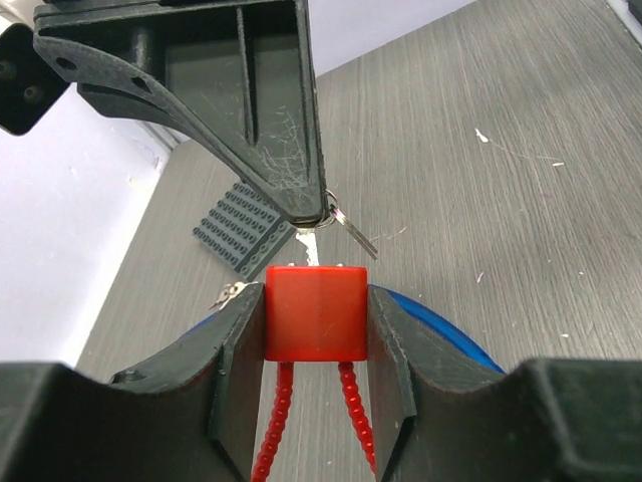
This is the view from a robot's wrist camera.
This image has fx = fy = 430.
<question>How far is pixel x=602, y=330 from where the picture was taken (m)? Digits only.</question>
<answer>0.277</answer>
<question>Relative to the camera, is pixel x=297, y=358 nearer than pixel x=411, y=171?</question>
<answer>Yes.</answer>
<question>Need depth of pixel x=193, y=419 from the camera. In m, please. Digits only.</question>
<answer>0.062</answer>
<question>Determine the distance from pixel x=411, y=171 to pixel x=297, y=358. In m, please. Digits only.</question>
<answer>0.361</answer>
